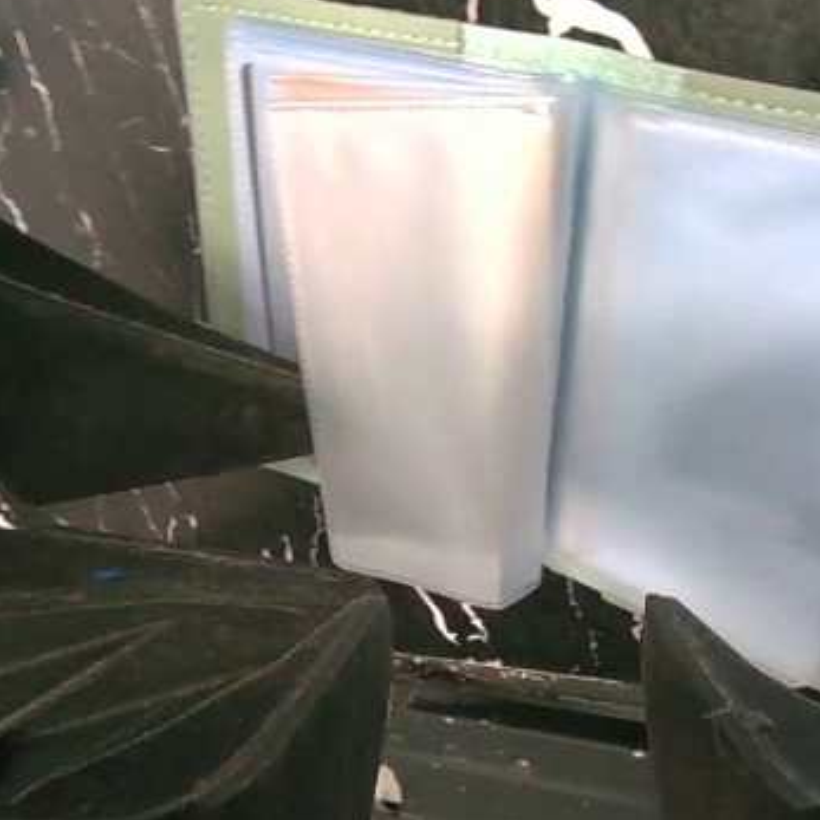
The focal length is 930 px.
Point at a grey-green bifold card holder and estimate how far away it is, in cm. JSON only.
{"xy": [641, 327], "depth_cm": 16.1}
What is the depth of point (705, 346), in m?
0.157
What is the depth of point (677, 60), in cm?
14.9
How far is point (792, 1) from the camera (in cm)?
13.9
